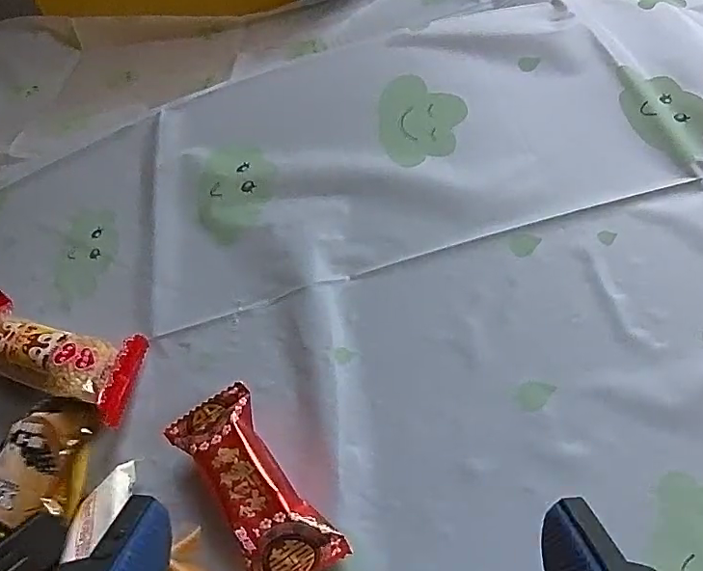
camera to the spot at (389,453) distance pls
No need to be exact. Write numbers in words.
Twenty centimetres
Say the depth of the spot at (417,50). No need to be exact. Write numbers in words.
Thirty-two centimetres
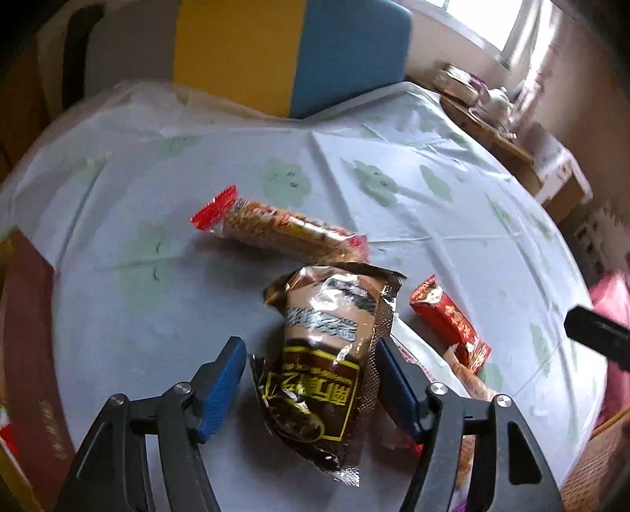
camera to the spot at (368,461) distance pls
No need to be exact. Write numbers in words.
Ten centimetres
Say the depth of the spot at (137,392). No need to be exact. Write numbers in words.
Ten centimetres
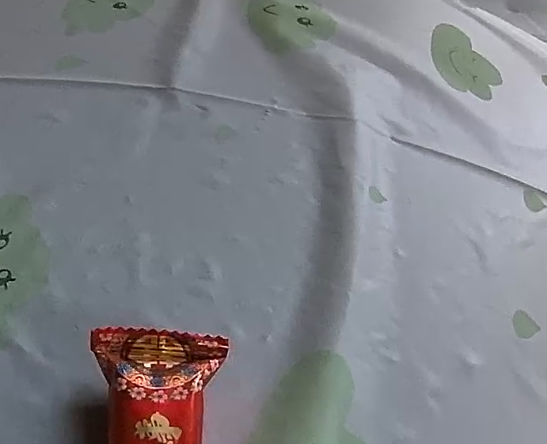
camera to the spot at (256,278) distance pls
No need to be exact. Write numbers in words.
Fifteen centimetres
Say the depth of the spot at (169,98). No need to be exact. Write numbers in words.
Nineteen centimetres
